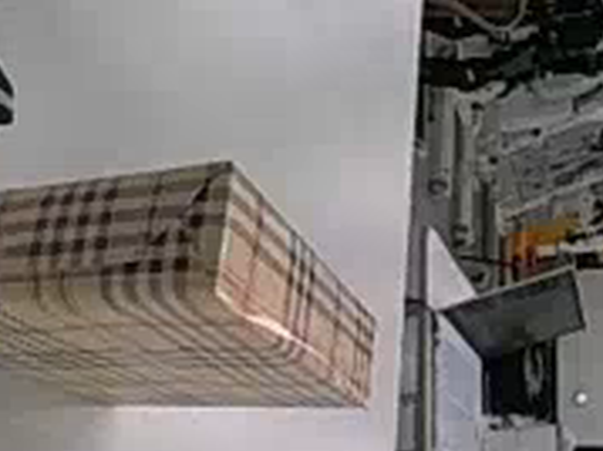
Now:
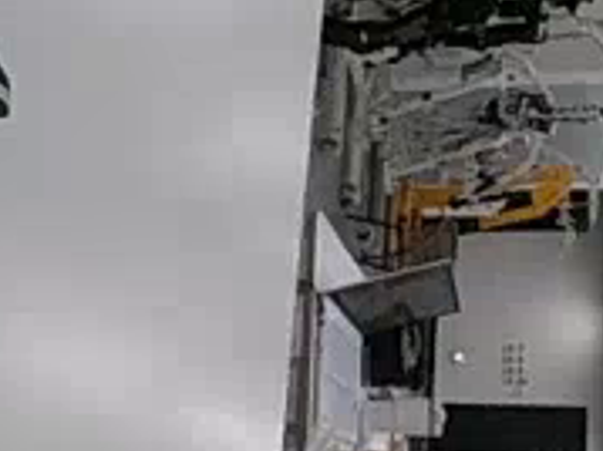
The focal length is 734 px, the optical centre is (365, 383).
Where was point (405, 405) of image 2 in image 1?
[530, 435]
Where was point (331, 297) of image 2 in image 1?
[446, 316]
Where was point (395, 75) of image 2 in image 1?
[504, 116]
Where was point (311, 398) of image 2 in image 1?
[429, 420]
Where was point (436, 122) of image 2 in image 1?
[547, 156]
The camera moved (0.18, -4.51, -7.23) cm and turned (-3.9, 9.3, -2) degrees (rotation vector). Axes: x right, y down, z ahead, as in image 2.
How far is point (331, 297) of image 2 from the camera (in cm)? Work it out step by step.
Same point in image 1: (446, 316)
Lens distortion: small
Without the rotation = (446, 316) rotated by (3.9, -9.3, 2) degrees = (330, 266)
Shift in y = 266 - 297 = -31 px
Pixels from centre = 266 - 383 = -117 px
Depth = (focal length · move down - pixels from centre · move ahead) / shift = (734 · (-4.51) - (-117) · (-7.23)) / (-31) = (-3310.34 - 845.91) / (-31) = -4156.25 / (-31) = 134.1 cm
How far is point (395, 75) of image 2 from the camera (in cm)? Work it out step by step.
Same point in image 1: (504, 116)
Lens distortion: small
Without the rotation = (504, 116) rotated by (3.9, -9.3, 2) degrees = (395, 66)
Shift in y = 66 - 75 = -9 px, too small to triangulate
Depth by eye ≈ 519.0 cm
